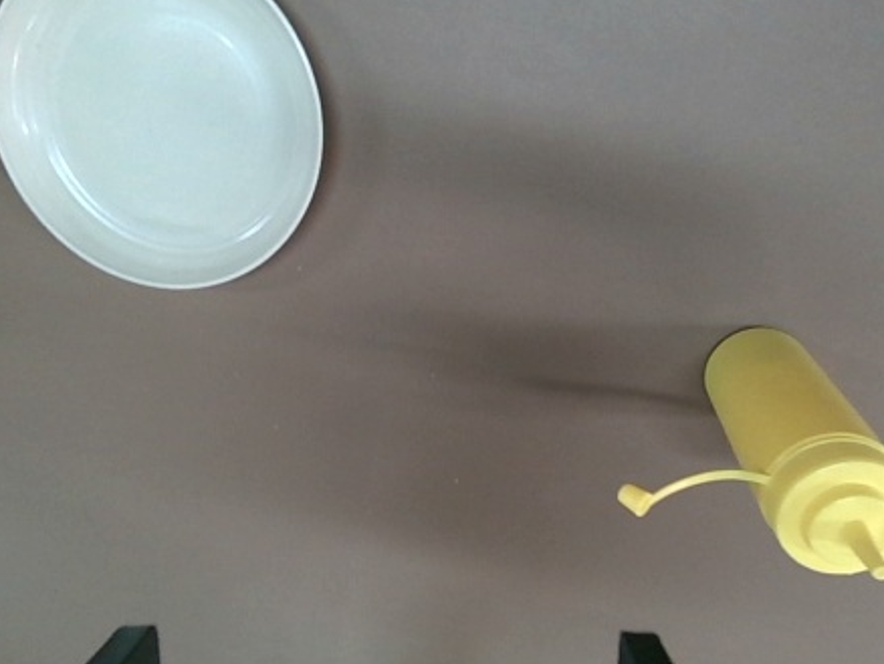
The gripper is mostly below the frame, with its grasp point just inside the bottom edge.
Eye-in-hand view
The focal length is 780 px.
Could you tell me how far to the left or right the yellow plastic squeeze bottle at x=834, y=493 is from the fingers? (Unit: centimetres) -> Right 18.2 cm.
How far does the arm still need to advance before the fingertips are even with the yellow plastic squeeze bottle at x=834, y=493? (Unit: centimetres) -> 17.3 cm.
